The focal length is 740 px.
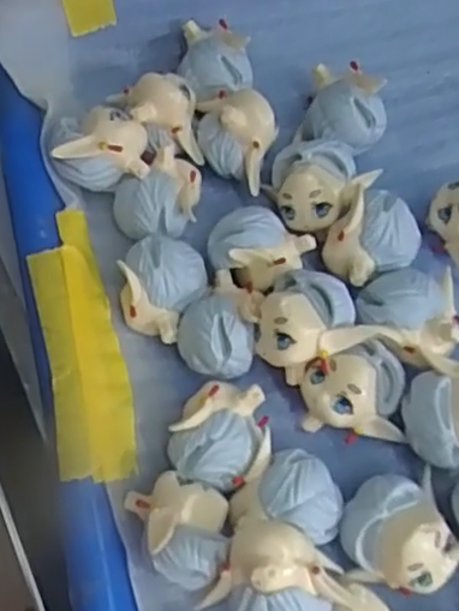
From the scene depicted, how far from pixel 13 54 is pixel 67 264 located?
0.247 ft

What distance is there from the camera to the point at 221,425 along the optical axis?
0.19 meters

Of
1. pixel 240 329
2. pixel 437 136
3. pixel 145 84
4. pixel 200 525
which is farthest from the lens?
pixel 437 136

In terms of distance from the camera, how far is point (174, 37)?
244 mm

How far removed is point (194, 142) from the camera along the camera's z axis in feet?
0.76

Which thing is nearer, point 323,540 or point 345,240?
point 323,540

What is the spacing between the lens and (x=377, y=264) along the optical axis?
21.5cm

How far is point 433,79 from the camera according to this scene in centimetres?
25.2

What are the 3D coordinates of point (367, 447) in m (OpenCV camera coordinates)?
(0.038, 0.039, 0.212)

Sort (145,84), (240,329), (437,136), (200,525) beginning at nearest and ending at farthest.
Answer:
(200,525), (240,329), (145,84), (437,136)

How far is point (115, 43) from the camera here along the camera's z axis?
242 mm

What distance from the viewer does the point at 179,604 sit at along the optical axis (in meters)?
0.20

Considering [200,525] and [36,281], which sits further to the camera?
[36,281]

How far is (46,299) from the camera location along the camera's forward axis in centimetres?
20.0

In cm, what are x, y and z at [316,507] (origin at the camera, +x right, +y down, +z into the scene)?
(2.1, 5.0, 18.9)

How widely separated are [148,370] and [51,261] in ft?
0.14

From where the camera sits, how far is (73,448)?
0.620ft

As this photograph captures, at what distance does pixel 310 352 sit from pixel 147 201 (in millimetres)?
65

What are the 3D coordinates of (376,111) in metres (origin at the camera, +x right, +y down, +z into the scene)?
(0.045, -0.059, 0.225)

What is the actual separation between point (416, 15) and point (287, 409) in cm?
14.5

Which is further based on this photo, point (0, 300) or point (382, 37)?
point (382, 37)

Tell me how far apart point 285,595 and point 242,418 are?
0.05m
